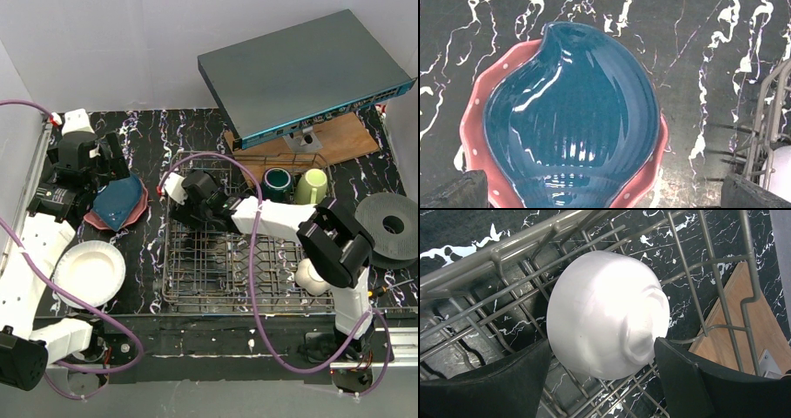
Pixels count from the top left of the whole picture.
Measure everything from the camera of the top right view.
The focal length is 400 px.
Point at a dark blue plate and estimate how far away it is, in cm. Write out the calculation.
Pixel: (571, 127)
Endpoints: (516, 194), (629, 52)
Apparent span = √((629 - 516)² + (194 - 52)²) = 181 px
True span ≈ 16.8 cm
Distance from the camera = focal length · true span / apparent span = 400 · 16.8 / 181 = 37.1 cm
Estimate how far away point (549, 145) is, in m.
0.356
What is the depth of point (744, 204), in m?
0.126
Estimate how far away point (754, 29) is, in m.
0.450
